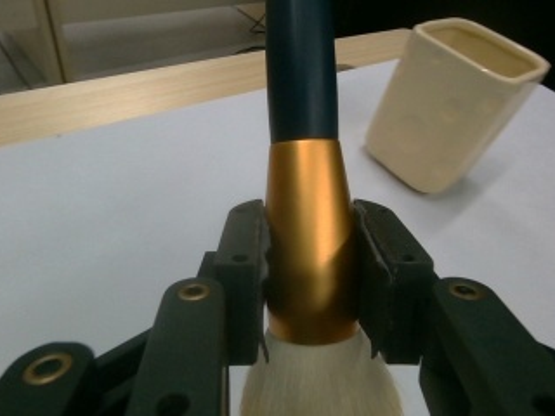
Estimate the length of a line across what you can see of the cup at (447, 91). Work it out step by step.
Real span ~ 12.8 cm
Endpoints: (388, 167), (493, 34)
Span in pixels = sqrt((493 - 388)**2 + (167 - 34)**2) = 169 px
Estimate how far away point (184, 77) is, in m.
0.399
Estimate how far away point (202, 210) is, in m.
0.254
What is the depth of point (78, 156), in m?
0.264
